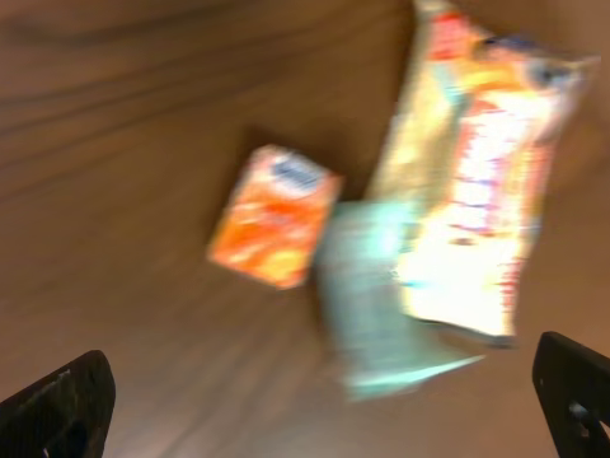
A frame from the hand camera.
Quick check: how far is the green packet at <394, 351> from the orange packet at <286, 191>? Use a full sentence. The orange packet at <286, 191> lies at a distance from the green packet at <394, 351> of about 128 mm.
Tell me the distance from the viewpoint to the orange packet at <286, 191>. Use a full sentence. The distance between the lens and the orange packet at <286, 191> is 247 mm.
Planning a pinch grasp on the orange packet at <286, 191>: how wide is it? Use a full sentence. From the image, the width of the orange packet at <286, 191> is estimated at 57 mm.
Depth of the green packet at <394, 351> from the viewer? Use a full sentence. The green packet at <394, 351> is at a depth of 273 mm.
